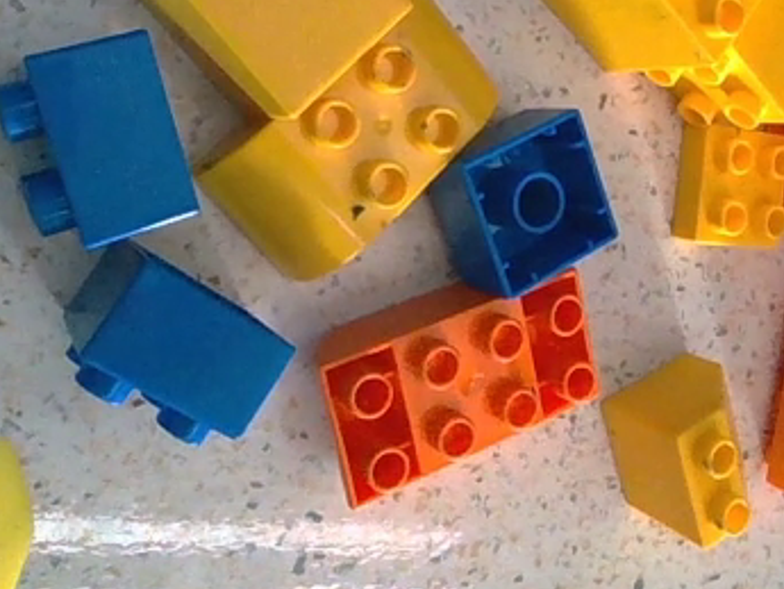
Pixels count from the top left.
To centre the yellow lego near (671, 430) by trimming the frame, which side should I trim, left or right?
left

After a 90-degree counterclockwise rotation of the image, is the blue brick near (153, 333) positioned below or above the yellow lego near (671, 430)?
below

Does the blue lego near (92, 96) fail to be farther from the lens than the yellow lego near (671, 430)?
yes

If a level laser beam moves downward across the image from its top, which of the blue brick near (153, 333) or the yellow lego near (671, 430) does it cross first?
the blue brick

Does the blue lego near (92, 96) fail to be nearer the camera than the yellow lego near (671, 430)?
no

